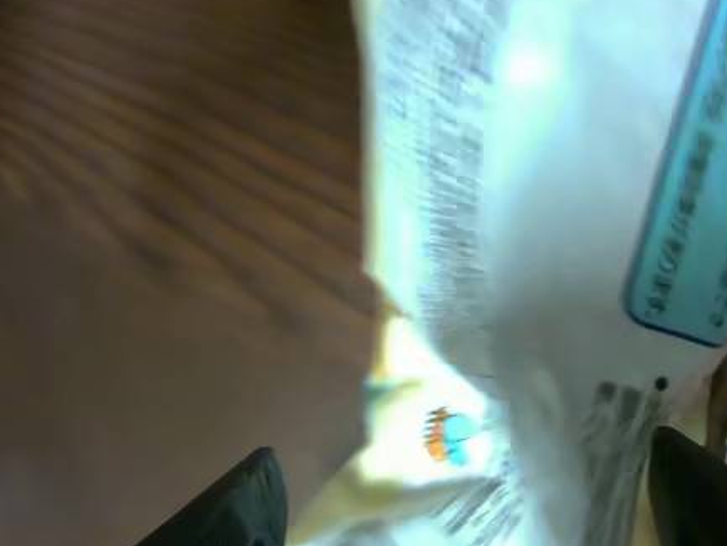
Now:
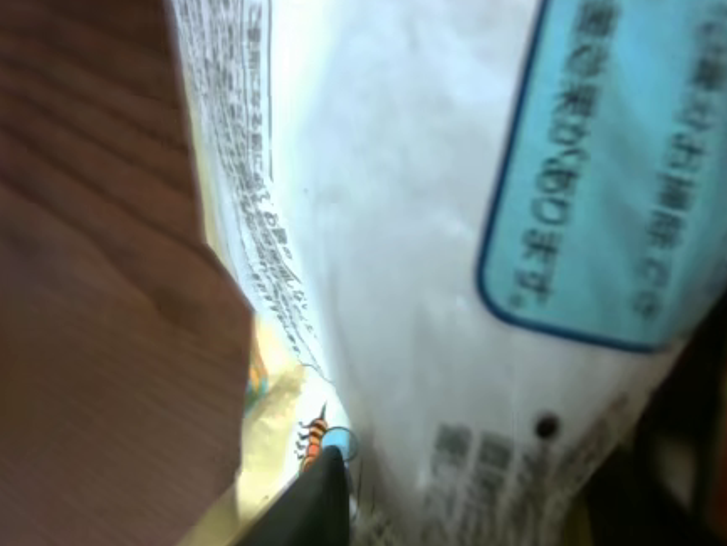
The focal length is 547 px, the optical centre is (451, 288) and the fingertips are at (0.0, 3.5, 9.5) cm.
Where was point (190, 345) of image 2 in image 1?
[304, 351]
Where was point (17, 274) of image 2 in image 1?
[148, 284]
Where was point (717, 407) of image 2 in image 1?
out of view
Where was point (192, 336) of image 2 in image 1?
[305, 344]
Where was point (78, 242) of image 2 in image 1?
[205, 261]
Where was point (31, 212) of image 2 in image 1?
[165, 234]
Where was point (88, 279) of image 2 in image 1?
[213, 293]
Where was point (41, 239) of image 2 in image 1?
[172, 256]
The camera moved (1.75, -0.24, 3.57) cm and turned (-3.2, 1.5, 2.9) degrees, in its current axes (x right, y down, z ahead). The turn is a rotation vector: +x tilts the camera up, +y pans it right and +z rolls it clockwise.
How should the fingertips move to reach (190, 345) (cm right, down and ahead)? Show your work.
Same point in image 1: (304, 351)
Lens distortion: small
With the camera's turn undone = (304, 351) rotated by (3.2, -1.5, -2.9) degrees = (292, 328)
Shift in x = 292 − 190 = 102 px
Pixels from centre = 292 − 451 = -159 px
Depth = (focal length × move right − pixels from centre × move ahead) ÷ shift = (547 × 1.75 − (-159) × 3.57) ÷ 102 = (957.25 − (-567.63)) ÷ 102 = 1524.88 ÷ 102 = 14.9 cm
Right of the camera = (x − centre x) × depth ÷ focal length = (190 − 451) × 14.9 ÷ 547 = -7.1 cm
Down from the camera = (y − centre y) × depth ÷ focal length = (345 − 288) × 14.9 ÷ 547 = 1.6 cm
Offset = (right, down, depth) − fingertips = (-7.1, 1.6, 14.9) − (0.0, 3.5, 9.5) = (-7.1, -1.9, 5.4) cm
Between the fingers? no
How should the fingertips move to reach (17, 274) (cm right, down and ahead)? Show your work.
Same point in image 1: (148, 284)
Lens distortion: small
With the camera's turn undone = (148, 284) rotated by (3.2, -1.5, -2.9) degrees = (128, 269)
Shift in x = 128 − 17 = 111 px
Pixels from centre = 128 − 451 = -323 px
Depth = (focal length × move right − pixels from centre × move ahead) ÷ shift = (547 × 1.75 − (-323) × 3.57) ÷ 111 = (957.25 − (-1153.11)) ÷ 111 = 2110.36 ÷ 111 = 19.0 cm
Right of the camera ≈ -15.3 cm
Down from the camera ≈ -0.5 cm
Offset = (right, down, depth) − fingertips = (-15.3, -0.5, 19.0) − (0.0, 3.5, 9.5) = (-15.3, -4.0, 9.5) cm
Between the fingers? no
